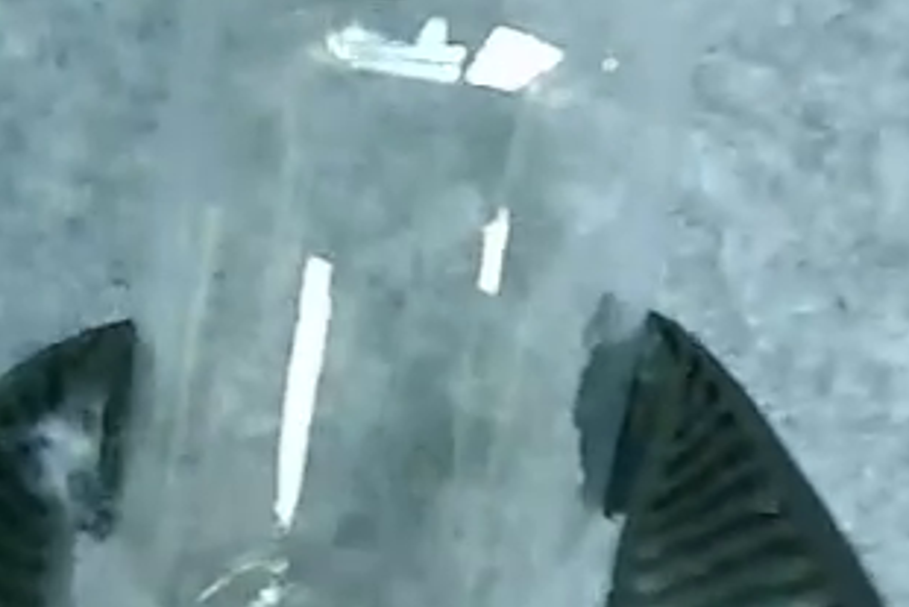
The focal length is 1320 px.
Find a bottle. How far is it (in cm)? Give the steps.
Pixel: (420, 136)
Edge pixels: (154, 241), (641, 311)
Apparent size = √((641 − 154)² + (311 − 241)²) = 492 px
Physical size ≈ 4.8 cm
Depth = focal length × physical size ÷ apparent size = 1320 × 4.8 ÷ 492 = 12.9 cm
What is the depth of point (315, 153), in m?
0.122
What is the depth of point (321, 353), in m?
0.127
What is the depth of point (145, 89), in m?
0.125
